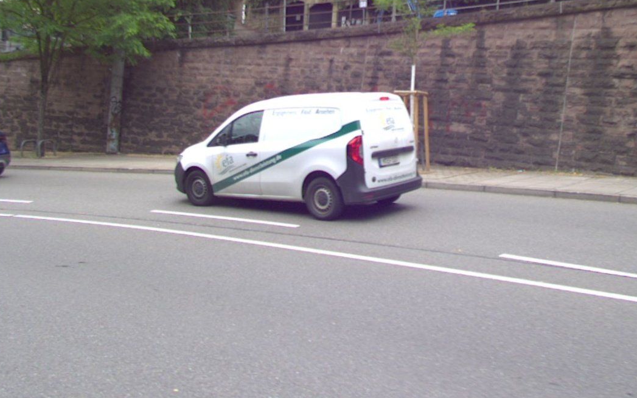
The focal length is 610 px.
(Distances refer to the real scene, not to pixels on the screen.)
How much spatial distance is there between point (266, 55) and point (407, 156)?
11240 mm

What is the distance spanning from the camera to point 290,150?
355 inches

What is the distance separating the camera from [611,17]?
12.9 metres

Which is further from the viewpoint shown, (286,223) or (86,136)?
(86,136)

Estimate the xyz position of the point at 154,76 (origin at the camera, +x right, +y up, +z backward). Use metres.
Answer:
(-5.47, 4.02, -20.66)

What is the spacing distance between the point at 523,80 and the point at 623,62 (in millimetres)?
2309

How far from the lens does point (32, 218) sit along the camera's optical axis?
10.1 meters

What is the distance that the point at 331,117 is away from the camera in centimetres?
861

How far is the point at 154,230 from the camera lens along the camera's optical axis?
861 centimetres

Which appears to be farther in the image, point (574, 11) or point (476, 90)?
point (476, 90)

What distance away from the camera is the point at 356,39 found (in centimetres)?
1707

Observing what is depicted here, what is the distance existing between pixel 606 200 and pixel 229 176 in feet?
19.8

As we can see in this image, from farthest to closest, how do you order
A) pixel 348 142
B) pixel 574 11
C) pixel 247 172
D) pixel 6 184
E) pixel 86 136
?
pixel 86 136
pixel 6 184
pixel 574 11
pixel 247 172
pixel 348 142

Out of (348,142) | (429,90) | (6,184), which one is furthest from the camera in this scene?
(429,90)

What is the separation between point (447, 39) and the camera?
1560 centimetres

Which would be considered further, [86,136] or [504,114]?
[86,136]

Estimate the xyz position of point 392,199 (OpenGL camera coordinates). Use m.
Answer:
(1.00, -0.01, -8.13)

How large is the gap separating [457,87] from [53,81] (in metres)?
12.5

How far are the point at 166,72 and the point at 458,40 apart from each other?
10.1 m

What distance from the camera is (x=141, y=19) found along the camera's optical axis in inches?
704

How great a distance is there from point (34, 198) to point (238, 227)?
5.54 meters

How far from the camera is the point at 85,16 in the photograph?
1829 centimetres

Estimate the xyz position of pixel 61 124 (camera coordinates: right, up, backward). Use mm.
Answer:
(-8951, 2579, -22038)
